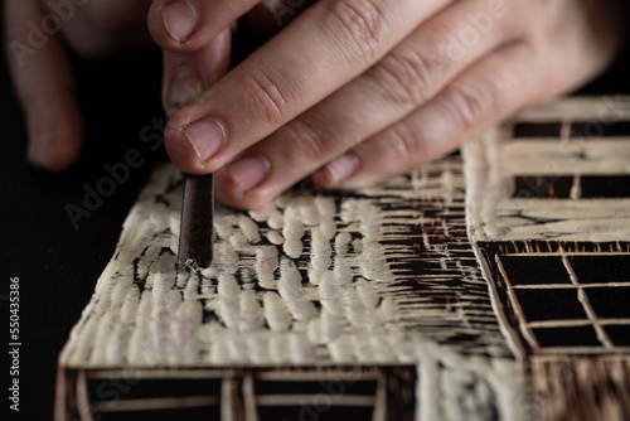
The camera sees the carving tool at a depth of 25.1 centimetres.
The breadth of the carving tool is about 0.8 centimetres.
